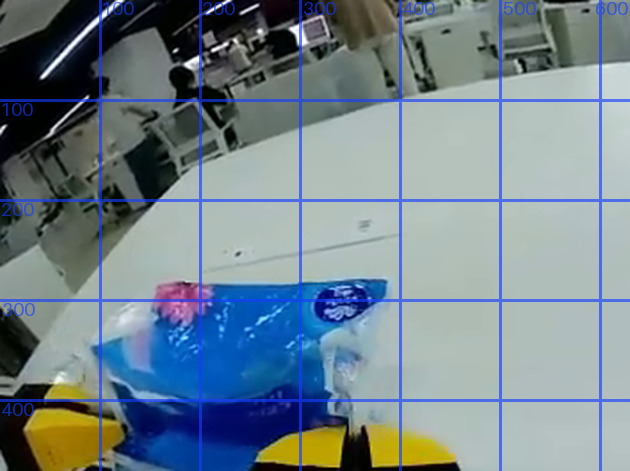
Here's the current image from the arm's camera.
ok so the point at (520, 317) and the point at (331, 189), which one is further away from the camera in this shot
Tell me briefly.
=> The point at (331, 189), by depth.
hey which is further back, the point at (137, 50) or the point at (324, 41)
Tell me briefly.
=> The point at (137, 50) is further away.
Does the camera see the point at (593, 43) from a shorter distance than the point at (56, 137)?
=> yes
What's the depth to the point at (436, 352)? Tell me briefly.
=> The depth is 0.28 m.
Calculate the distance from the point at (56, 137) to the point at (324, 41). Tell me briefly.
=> approx 4.24 m
